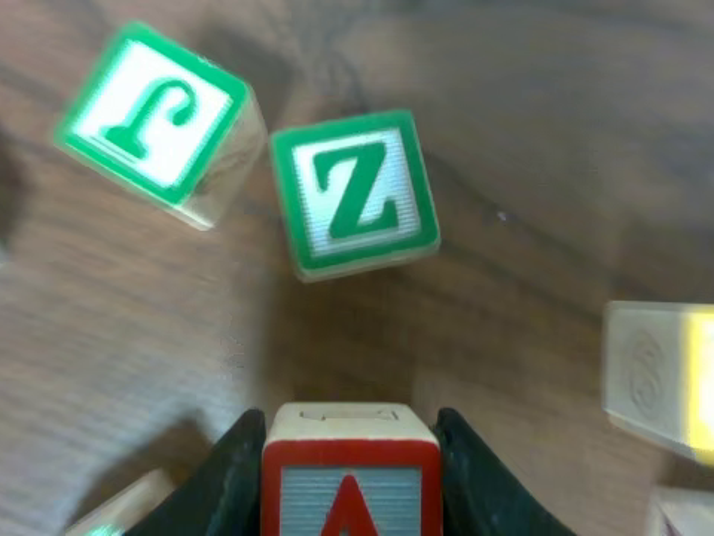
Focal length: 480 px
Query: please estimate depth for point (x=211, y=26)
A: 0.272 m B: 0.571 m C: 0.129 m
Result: C
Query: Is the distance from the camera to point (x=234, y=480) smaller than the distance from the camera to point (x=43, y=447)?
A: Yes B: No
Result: A
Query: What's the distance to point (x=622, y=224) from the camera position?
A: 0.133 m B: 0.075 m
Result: A
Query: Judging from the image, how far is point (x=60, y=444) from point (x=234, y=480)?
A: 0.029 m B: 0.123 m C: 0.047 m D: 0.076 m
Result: D
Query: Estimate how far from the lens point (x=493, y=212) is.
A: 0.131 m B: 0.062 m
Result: A
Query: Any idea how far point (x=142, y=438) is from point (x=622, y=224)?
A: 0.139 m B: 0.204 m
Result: A
